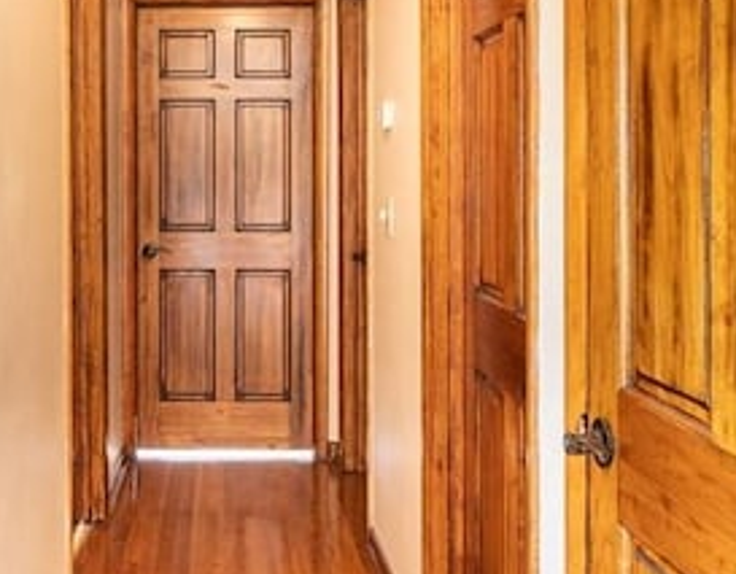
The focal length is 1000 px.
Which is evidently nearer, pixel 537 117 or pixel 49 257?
pixel 537 117

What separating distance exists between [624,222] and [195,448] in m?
3.55

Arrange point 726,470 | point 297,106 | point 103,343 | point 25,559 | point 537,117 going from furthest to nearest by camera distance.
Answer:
point 297,106
point 103,343
point 25,559
point 537,117
point 726,470

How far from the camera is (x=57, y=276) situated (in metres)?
2.70

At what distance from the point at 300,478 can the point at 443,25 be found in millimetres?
2425

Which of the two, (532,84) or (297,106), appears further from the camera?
(297,106)

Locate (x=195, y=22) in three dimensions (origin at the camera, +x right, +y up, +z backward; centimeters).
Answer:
(-78, 120, -440)

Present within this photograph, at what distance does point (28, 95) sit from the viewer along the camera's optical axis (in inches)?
91.0

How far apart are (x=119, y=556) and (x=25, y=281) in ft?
4.75

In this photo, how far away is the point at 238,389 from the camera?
15.3 feet

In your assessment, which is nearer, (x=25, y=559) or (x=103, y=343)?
(x=25, y=559)

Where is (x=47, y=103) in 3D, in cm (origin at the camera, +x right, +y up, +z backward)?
(-84, 48, -254)

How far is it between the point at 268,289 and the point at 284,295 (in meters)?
0.08

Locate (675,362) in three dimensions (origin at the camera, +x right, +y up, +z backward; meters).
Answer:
(0.37, -0.09, -1.28)

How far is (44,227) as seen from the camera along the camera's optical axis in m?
2.52

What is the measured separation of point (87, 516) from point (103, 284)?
0.84 meters

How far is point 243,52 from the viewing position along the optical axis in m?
4.45

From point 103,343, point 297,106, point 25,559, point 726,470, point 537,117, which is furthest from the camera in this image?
point 297,106

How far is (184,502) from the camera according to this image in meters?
3.99

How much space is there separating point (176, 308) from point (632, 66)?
3.51 metres

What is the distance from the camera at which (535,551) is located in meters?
1.74

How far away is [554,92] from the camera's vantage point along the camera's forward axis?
1676 millimetres

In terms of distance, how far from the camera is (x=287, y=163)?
4543mm
